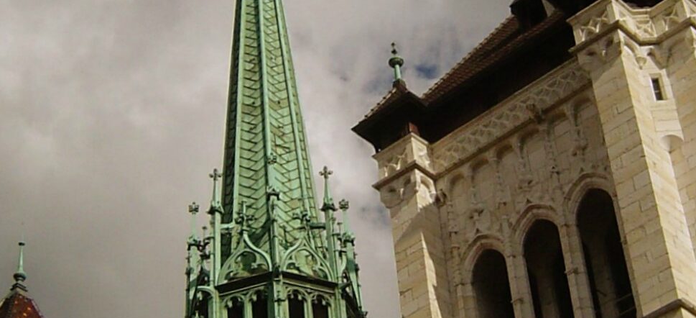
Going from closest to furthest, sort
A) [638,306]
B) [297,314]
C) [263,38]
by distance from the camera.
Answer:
[638,306] < [297,314] < [263,38]

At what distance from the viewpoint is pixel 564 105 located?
26.5 meters

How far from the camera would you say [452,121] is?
28372 millimetres

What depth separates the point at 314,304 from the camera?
27383 millimetres

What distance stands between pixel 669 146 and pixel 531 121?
2665 mm

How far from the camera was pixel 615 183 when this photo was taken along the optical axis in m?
24.3

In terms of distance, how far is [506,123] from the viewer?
27.2m

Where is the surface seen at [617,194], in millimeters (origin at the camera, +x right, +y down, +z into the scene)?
(3906, 516, 24193)

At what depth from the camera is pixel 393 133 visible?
28569 mm

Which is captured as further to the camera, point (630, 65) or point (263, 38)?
point (263, 38)

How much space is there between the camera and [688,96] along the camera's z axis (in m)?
25.1

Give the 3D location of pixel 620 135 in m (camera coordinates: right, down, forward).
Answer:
(4.02, -0.34, 24.60)

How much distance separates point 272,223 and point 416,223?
2651mm

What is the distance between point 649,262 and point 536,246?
147 inches

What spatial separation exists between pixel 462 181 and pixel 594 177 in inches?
110

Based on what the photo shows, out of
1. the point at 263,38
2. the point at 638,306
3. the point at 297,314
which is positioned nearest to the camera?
the point at 638,306

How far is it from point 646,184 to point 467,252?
382cm

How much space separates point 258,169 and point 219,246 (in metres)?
1.84

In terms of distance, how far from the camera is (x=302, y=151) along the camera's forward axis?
98.7 ft

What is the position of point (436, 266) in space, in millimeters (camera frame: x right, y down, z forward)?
(1399, 1698, 26481)

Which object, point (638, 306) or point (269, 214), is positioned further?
point (269, 214)

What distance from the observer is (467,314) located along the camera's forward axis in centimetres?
2579
